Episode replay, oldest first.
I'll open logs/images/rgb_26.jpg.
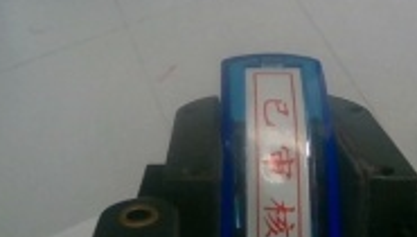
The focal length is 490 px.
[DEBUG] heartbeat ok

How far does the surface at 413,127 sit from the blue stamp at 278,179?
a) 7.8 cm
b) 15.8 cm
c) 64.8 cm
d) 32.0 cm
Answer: b
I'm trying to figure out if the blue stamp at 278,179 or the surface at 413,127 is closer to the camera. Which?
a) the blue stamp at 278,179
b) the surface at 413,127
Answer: a
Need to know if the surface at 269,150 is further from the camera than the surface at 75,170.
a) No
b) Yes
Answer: a
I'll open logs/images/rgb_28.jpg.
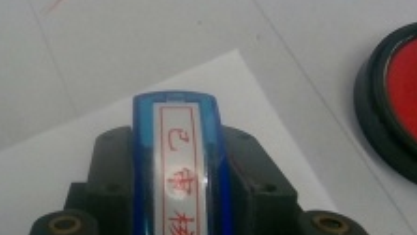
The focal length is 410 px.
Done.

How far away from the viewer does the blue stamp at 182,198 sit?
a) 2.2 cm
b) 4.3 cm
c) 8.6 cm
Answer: c
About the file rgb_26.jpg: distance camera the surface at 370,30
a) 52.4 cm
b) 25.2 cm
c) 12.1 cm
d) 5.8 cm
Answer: b
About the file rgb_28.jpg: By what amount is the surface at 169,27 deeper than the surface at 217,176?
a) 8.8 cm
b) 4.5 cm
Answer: a
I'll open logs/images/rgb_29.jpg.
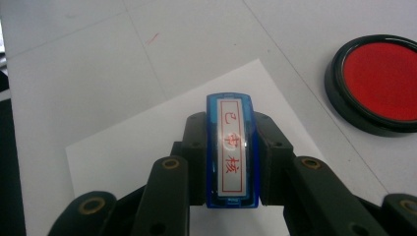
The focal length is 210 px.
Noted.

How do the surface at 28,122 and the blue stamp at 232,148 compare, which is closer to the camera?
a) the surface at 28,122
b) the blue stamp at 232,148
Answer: b
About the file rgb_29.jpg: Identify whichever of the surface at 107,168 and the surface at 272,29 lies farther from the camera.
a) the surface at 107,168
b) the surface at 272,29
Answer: b
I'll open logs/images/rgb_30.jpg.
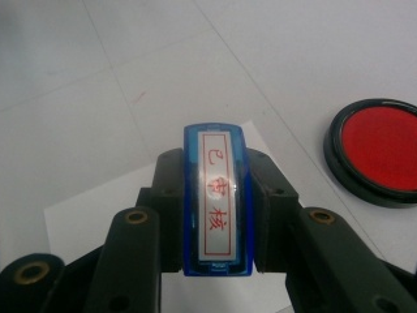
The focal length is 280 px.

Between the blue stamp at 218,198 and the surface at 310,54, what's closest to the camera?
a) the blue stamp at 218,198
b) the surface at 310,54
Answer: a
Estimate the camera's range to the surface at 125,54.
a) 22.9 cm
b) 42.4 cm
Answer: a
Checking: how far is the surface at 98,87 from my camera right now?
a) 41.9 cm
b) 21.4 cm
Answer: b
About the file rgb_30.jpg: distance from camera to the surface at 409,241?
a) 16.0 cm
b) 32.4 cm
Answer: a
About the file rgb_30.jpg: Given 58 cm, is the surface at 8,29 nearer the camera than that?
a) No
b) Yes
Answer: b
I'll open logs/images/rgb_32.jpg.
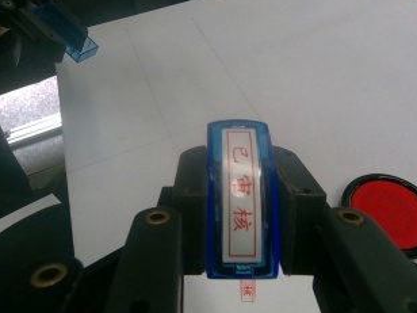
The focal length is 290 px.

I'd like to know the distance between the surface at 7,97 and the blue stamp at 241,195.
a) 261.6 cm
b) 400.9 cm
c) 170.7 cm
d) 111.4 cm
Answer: c
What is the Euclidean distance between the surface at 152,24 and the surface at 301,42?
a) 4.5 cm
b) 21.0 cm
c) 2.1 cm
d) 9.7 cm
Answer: b
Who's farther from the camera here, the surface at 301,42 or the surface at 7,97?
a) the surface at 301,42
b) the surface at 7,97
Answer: b
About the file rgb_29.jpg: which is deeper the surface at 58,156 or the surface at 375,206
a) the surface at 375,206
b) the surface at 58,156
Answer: b
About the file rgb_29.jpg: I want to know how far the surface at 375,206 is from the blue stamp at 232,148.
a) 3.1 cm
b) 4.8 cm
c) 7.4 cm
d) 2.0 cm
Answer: b
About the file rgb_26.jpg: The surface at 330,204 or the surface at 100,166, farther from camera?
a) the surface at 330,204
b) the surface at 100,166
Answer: b
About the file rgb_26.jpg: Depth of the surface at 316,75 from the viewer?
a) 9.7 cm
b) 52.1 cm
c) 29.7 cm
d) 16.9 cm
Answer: a
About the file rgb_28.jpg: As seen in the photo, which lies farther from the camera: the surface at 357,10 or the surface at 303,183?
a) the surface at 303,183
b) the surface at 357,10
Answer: b
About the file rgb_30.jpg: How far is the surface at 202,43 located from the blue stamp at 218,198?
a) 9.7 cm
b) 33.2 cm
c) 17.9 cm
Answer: c
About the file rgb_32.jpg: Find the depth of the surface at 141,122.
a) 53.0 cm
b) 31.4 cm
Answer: b
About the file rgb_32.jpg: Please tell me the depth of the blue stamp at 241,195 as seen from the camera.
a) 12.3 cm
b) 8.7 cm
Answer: b
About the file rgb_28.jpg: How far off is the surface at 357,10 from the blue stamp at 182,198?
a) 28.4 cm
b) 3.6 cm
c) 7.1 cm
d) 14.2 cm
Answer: d
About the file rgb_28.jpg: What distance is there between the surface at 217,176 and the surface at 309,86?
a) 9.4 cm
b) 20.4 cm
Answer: a
